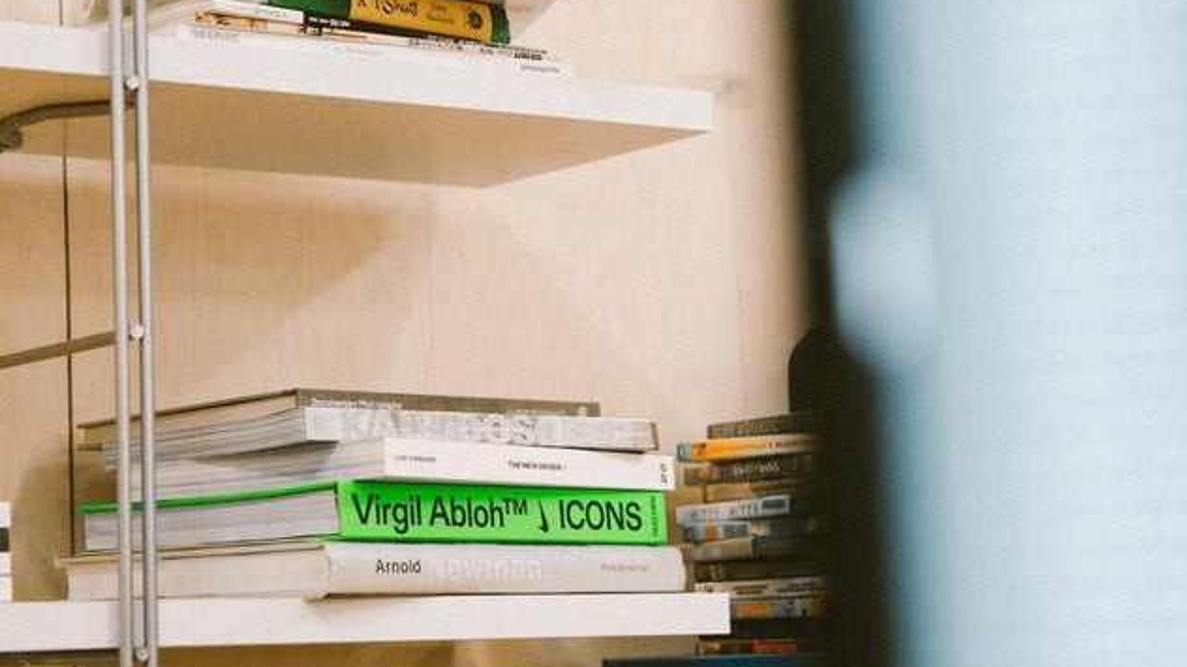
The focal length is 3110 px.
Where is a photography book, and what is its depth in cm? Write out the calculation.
Pixel: (387, 568)
Edges: (61, 568), (680, 568)
Apparent size = 680 - 61 = 619 px
Actual size: about 41.0 cm
Depth = focal length * actual size / apparent size = 3110 * 41.0 / 619 = 206.0 cm
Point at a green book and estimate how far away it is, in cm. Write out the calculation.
Pixel: (402, 513)
Edges: (87, 519), (662, 513)
Apparent size = sqrt((662 - 87)^2 + (519 - 513)^2) = 575 px
Actual size: about 38.3 cm
Depth = focal length * actual size / apparent size = 3110 * 38.3 / 575 = 207.2 cm
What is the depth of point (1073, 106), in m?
1.174
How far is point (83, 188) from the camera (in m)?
2.311
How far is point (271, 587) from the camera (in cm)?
202.0
